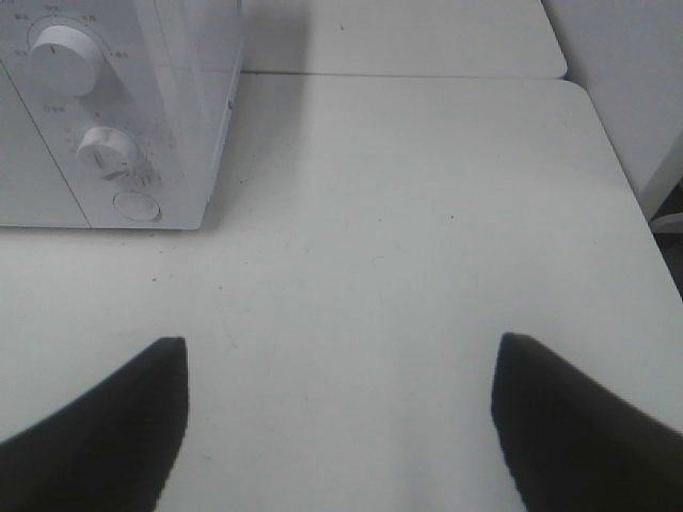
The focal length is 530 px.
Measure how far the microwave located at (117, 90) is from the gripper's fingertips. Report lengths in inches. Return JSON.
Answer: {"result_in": 11.4}
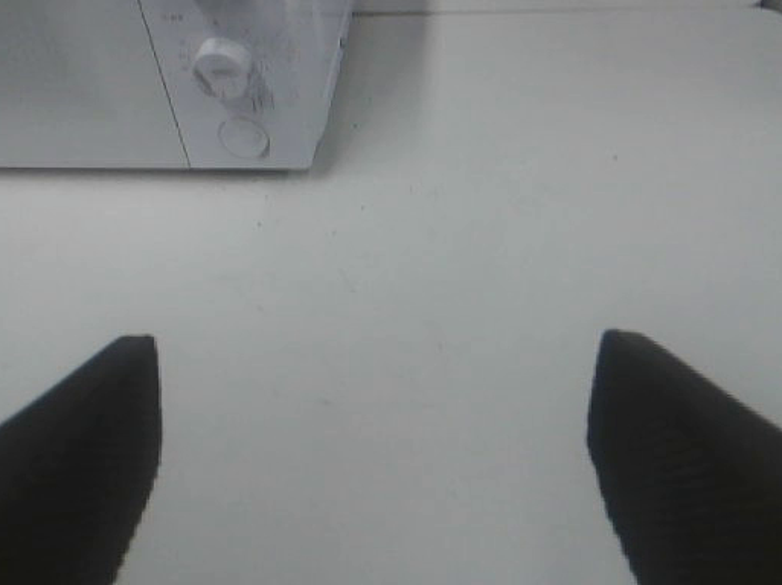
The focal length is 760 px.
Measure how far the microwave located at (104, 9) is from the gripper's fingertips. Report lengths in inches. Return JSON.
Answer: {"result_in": 16.4}
